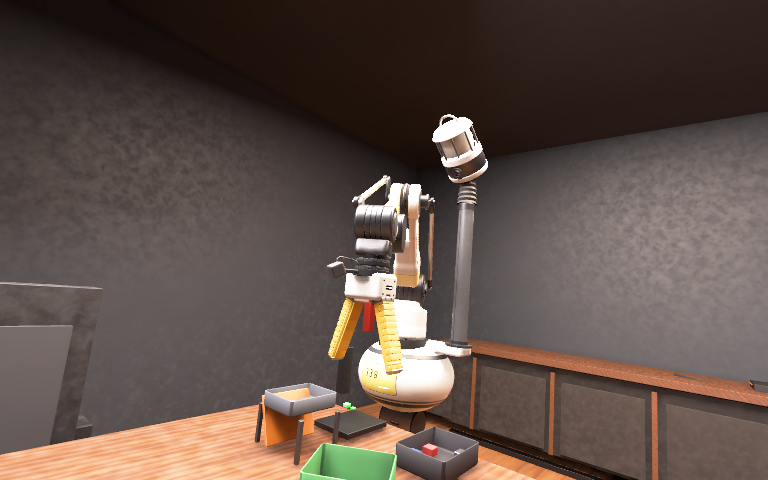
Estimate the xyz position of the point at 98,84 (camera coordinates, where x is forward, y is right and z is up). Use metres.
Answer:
(2.129, -1.631, 0.888)

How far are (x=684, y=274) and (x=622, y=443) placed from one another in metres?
1.35

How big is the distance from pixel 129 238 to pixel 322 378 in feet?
6.43

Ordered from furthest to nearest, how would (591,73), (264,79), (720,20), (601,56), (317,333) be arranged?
(317,333) > (264,79) > (591,73) > (601,56) > (720,20)

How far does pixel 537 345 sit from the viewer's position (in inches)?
134.48

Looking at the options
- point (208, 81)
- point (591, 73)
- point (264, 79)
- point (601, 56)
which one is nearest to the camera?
point (601, 56)

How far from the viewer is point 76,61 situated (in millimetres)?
2054

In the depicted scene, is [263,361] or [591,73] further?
[263,361]

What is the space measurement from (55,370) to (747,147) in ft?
13.32

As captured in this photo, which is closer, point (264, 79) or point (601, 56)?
point (601, 56)

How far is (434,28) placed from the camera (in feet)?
7.11

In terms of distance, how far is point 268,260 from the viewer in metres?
2.97

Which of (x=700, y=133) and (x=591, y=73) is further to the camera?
(x=700, y=133)

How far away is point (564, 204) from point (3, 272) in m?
3.94

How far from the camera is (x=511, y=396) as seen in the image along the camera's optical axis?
9.745 ft

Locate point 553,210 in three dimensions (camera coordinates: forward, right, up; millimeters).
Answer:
(3524, 1602, 279)

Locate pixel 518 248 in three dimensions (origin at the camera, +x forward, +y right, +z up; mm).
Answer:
(3674, 1326, -84)

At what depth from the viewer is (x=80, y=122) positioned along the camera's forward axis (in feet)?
6.77

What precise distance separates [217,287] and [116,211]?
783 millimetres

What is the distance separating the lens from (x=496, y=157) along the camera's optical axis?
3984 mm

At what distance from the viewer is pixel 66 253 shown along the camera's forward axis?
2.00 meters

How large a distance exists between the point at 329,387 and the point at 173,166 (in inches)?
89.41

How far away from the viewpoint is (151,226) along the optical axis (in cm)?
232.5
